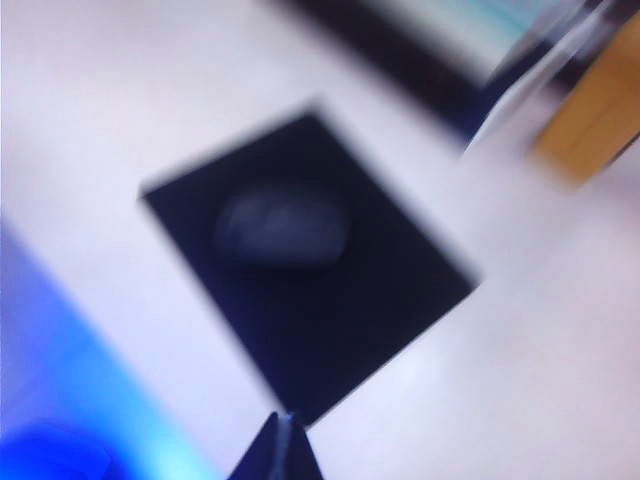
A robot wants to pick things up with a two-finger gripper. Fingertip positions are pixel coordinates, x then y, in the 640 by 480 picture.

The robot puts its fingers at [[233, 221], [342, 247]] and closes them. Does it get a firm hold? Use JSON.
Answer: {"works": false, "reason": "finger_hits_object"}

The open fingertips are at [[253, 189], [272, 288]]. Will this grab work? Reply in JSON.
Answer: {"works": true}

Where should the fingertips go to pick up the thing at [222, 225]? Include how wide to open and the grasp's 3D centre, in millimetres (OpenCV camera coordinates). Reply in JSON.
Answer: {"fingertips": [[269, 287], [279, 186]], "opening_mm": 90, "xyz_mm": [-40, -4, 353]}

